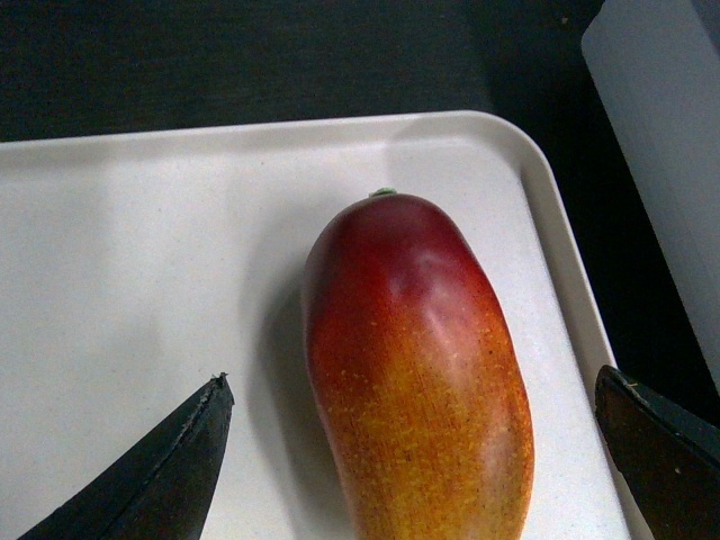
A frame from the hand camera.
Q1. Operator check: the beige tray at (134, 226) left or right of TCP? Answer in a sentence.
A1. To bring the tool in line with the beige tray at (134, 226), nudge it left.

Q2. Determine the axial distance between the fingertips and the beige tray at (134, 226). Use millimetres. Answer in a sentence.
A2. To be level with the beige tray at (134, 226), the gripper must still advance 83 mm.

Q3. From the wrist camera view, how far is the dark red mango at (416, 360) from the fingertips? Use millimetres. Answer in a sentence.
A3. The dark red mango at (416, 360) is located 9 mm from the end effector's fingertips.

